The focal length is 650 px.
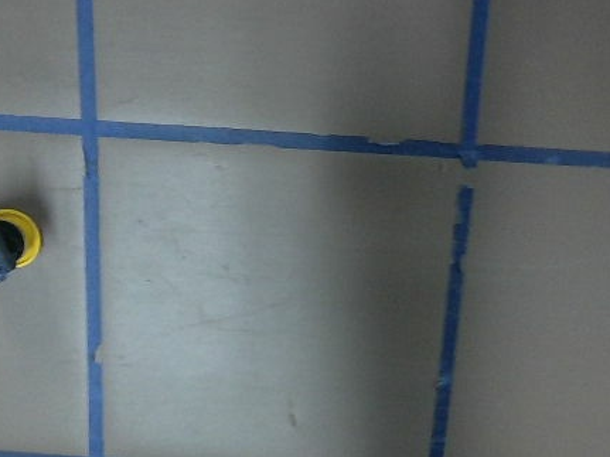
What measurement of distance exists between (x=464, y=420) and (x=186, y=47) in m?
0.305

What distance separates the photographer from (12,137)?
0.394 m

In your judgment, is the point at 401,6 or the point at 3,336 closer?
the point at 401,6

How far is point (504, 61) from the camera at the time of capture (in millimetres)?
397

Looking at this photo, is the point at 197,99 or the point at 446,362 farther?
the point at 446,362

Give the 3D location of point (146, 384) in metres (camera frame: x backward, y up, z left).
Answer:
(-0.433, -0.105, 0.107)

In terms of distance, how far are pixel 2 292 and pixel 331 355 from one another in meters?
0.219

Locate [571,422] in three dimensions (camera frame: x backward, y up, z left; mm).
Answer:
(-452, -133, -183)

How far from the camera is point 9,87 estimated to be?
388 millimetres

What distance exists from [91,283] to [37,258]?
0.037 m

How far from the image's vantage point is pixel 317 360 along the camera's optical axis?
0.434 metres

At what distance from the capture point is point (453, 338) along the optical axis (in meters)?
0.435

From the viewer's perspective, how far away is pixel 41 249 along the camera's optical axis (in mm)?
410

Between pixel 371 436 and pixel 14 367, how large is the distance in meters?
0.246

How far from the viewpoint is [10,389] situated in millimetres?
430

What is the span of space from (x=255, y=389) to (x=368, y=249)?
122mm

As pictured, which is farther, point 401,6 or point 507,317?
point 507,317

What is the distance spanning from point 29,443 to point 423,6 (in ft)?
1.256

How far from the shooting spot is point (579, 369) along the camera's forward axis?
44.3cm

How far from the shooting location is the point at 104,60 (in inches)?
15.24

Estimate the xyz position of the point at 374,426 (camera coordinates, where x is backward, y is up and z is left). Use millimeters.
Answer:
(-447, -136, -48)
